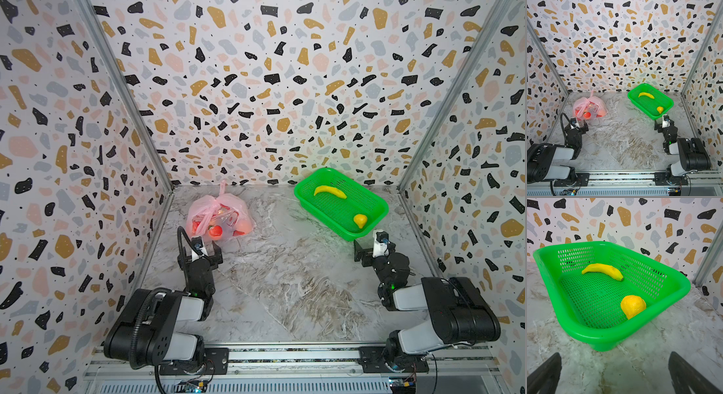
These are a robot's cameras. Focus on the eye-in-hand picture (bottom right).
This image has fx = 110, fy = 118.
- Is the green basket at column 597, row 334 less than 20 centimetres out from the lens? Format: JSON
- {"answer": true}
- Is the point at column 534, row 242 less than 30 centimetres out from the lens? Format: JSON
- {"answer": false}
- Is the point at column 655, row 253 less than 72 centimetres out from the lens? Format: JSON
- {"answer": true}
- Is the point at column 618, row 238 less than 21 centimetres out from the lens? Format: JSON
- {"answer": false}
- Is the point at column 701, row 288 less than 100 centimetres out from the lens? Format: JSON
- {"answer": true}
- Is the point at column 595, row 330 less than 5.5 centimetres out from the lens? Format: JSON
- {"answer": false}
